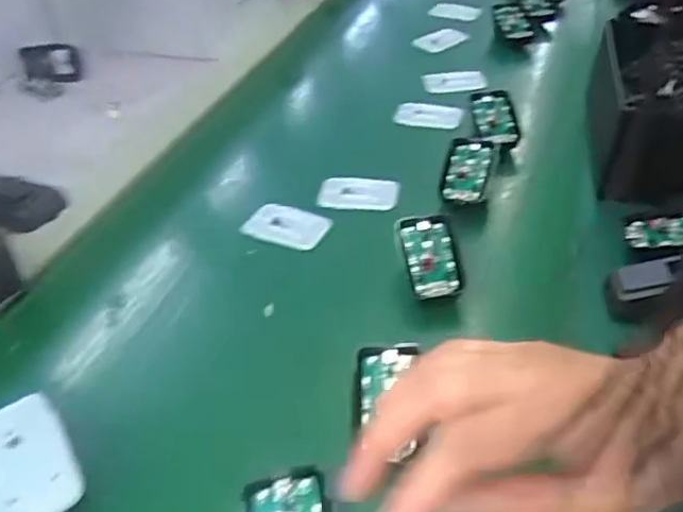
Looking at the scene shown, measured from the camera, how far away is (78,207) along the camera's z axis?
57.4 centimetres

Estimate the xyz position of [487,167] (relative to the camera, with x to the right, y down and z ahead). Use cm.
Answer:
(12.8, -7.8, 52.2)

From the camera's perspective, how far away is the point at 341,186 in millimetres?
556

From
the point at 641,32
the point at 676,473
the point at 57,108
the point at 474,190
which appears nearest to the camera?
the point at 676,473

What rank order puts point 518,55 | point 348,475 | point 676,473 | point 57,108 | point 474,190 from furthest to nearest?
point 518,55, point 57,108, point 474,190, point 348,475, point 676,473

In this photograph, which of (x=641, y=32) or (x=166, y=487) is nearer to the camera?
(x=166, y=487)

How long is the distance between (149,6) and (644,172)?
584mm

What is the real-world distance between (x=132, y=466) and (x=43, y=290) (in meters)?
0.163

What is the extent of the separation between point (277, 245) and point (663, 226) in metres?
0.303

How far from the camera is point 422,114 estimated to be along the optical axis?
2.093 feet

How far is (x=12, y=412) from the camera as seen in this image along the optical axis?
1.154 feet

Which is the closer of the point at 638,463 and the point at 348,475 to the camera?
the point at 638,463

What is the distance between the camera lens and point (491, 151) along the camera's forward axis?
0.525 meters

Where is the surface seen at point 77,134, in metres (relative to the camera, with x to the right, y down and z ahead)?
(-0.273, -0.126, 0.654)

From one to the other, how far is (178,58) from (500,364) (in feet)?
2.219

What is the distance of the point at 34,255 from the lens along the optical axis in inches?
21.07

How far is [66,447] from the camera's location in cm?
34.1

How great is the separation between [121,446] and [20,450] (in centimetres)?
12.3

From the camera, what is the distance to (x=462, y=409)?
0.211m

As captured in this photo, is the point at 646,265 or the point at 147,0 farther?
the point at 147,0

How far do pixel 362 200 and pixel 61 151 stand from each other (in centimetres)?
33.2

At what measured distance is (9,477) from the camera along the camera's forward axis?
335 mm

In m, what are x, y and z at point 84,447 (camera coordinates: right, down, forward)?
(-0.184, 0.138, 0.452)
